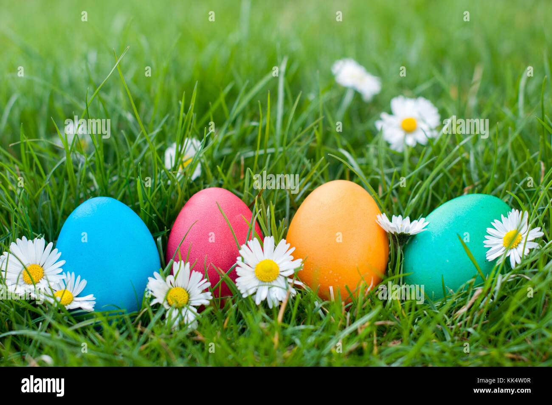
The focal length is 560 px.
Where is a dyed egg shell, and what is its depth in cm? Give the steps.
Pixel: (339, 239)
Edge pixels: (331, 181), (347, 299)
Span in pixels = sqrt((347 - 331)**2 + (299 - 181)**2) = 119 px
Actual span ~ 5.2 cm
Depth = focal length * actual span / span in pixels = 560 * 5.2 / 119 = 24.5 cm
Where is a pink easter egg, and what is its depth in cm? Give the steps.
Pixel: (211, 235)
Edge pixels: (214, 295), (217, 187)
Span in pixels = sqrt((217 - 214)**2 + (295 - 187)**2) = 108 px
Actual span ~ 4.7 cm
Depth = focal length * actual span / span in pixels = 560 * 4.7 / 108 = 24.4 cm
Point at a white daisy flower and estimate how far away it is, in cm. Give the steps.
Pixel: (266, 270)
Edge pixels: (267, 236), (268, 307)
Span in pixels = sqrt((268 - 267)**2 + (307 - 236)**2) = 71 px
Actual span ~ 2.9 cm
Depth = focal length * actual span / span in pixels = 560 * 2.9 / 71 = 22.9 cm
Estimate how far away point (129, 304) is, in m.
0.243
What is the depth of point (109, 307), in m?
0.240
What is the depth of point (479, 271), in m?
0.241
